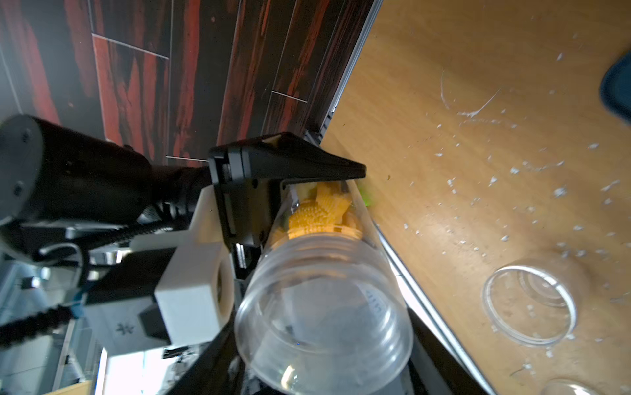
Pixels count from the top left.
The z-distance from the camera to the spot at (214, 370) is 2.9 inches.
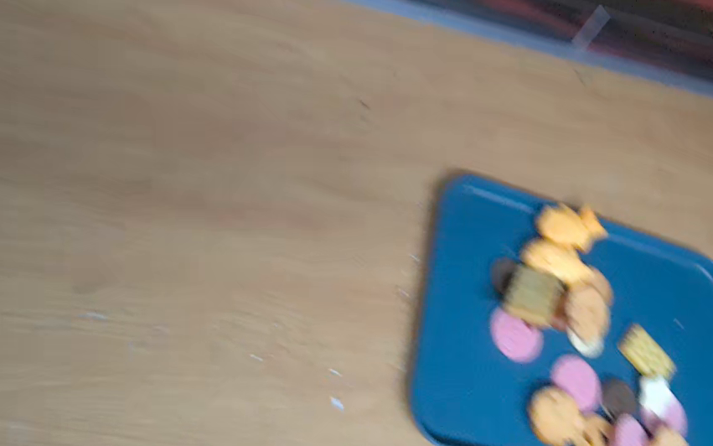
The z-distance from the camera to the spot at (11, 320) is 15.4 inches.
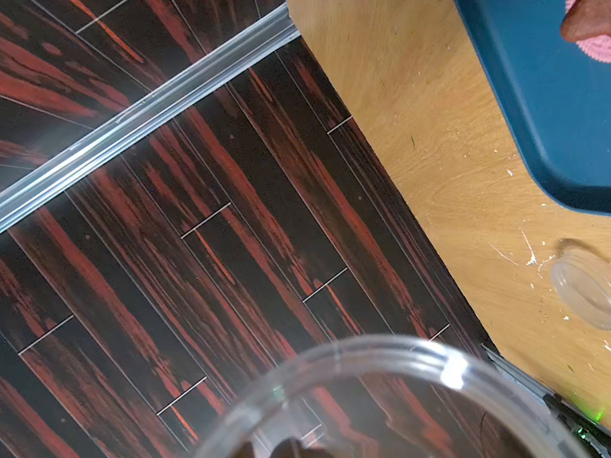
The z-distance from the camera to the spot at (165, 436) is 29.3 inches.
